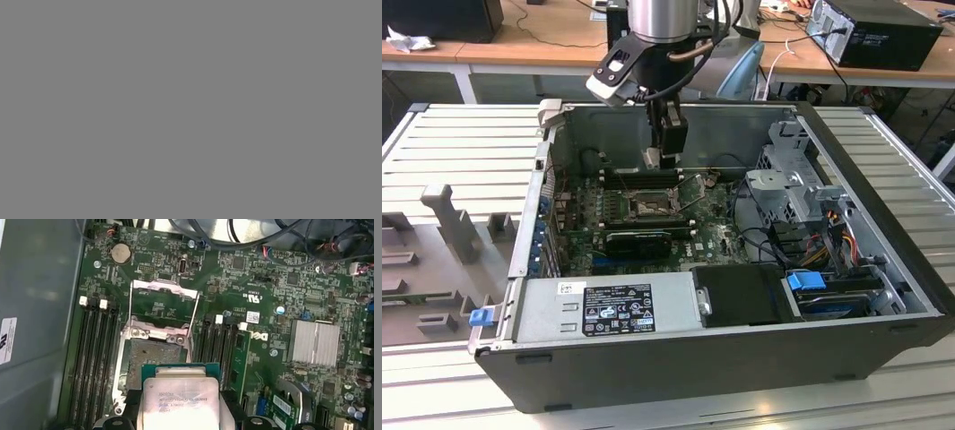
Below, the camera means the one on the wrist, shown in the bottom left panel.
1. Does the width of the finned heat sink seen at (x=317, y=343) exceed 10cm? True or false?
False.
